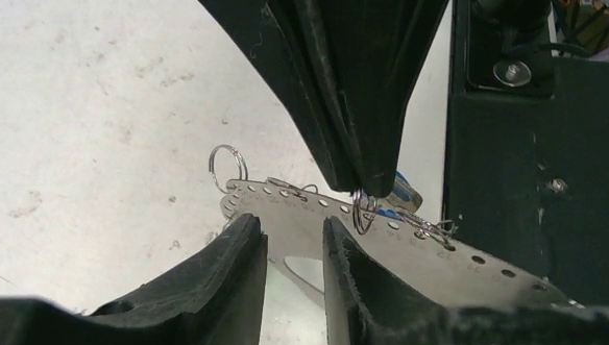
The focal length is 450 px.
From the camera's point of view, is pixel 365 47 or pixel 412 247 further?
pixel 412 247

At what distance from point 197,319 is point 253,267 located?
0.193 ft

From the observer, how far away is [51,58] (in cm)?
42.4

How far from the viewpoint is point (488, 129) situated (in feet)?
1.15

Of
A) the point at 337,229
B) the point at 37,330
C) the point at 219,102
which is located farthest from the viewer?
the point at 219,102

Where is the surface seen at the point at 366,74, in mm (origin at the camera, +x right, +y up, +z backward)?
(14, 22, -99)

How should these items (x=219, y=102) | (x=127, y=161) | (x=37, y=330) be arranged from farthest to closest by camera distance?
(x=219, y=102), (x=127, y=161), (x=37, y=330)

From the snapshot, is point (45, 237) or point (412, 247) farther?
point (45, 237)

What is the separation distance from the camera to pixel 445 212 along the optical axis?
1.044 ft

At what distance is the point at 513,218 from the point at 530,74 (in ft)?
0.45

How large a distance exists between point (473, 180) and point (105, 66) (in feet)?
1.10

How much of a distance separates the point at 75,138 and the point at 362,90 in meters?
0.34

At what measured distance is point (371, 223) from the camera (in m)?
0.15

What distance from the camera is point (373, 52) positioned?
0.307ft

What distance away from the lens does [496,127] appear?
351 mm

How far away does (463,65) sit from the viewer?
15.30 inches

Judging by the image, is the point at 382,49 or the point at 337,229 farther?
the point at 337,229

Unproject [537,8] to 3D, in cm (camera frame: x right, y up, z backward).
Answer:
(19.6, 13.7, -37.5)

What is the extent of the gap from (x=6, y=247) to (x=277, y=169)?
202mm

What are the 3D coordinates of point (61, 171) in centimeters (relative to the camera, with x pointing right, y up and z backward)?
(-19.2, 0.1, -35.4)

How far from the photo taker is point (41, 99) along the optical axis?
396 millimetres

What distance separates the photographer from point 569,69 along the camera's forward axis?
378 millimetres

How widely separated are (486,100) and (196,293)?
0.34 meters
